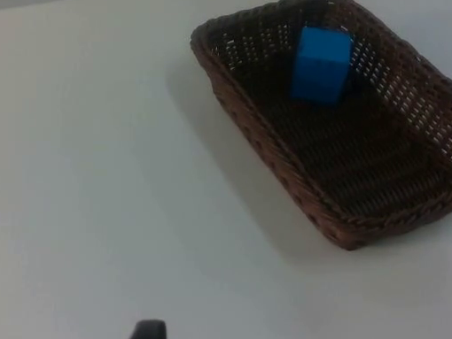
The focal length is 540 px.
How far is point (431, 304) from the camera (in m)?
0.434
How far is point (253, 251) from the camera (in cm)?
46.6
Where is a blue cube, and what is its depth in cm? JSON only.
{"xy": [323, 65], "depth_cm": 52.4}
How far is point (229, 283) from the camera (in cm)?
44.7
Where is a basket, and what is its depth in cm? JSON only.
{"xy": [268, 159], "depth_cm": 51.2}
